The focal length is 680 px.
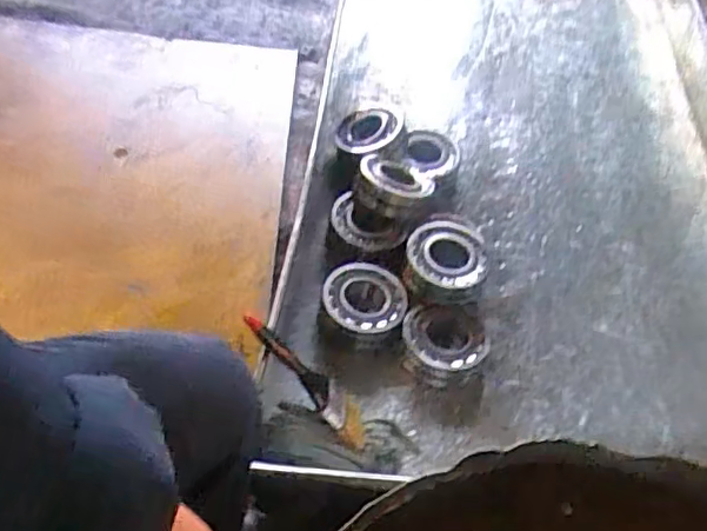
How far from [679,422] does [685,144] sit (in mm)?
551

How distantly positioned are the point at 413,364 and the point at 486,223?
0.297 meters

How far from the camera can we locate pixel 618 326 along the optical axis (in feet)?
3.089

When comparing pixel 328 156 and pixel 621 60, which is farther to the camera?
pixel 621 60

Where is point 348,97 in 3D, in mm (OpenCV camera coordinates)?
(-7, -294, 1203)

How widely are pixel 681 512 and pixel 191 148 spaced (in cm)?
103.3

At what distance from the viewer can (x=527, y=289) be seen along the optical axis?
981mm

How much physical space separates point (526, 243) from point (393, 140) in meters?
0.255

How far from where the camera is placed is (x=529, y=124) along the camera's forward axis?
3.936 feet

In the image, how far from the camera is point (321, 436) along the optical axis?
76.4 cm

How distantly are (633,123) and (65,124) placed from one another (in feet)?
3.491

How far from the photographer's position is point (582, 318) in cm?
95.4

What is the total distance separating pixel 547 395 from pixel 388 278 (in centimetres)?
25.8

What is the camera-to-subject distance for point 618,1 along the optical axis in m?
1.368

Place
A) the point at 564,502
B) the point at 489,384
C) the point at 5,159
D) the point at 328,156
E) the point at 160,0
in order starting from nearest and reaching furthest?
1. the point at 564,502
2. the point at 489,384
3. the point at 328,156
4. the point at 5,159
5. the point at 160,0

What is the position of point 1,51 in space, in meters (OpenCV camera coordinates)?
(-0.710, -0.431, 1.401)

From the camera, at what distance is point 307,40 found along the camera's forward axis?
150.9 centimetres

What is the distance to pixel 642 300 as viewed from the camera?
0.968 m

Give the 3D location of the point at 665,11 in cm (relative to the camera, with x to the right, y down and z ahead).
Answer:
(60.9, -49.4, 133.0)

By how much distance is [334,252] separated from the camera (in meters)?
0.968

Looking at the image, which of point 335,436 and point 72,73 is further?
point 72,73

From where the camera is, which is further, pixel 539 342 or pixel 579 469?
pixel 539 342

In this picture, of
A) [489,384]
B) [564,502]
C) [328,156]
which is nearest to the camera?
[564,502]
